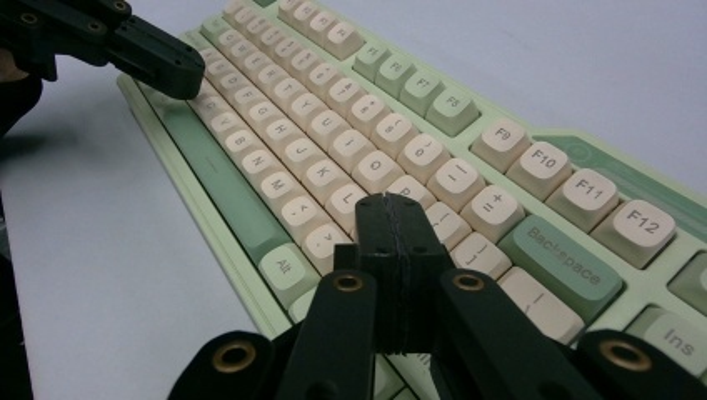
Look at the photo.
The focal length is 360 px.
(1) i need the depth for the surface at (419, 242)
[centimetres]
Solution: 8.1cm
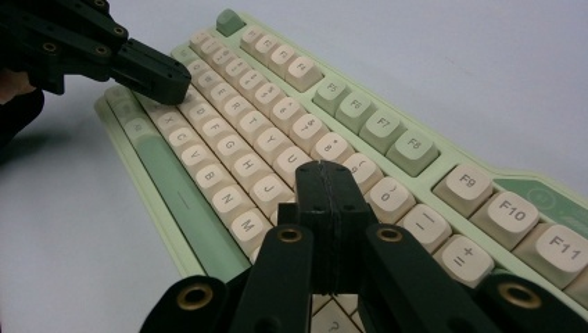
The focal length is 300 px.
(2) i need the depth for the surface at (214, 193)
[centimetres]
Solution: 15.5cm
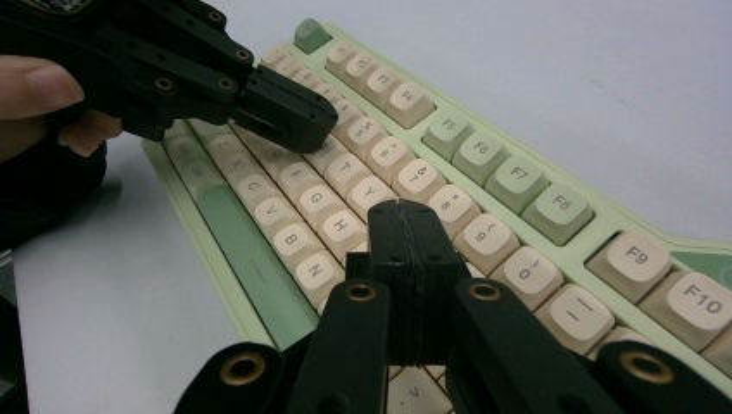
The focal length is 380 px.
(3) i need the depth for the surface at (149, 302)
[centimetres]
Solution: 18.5cm
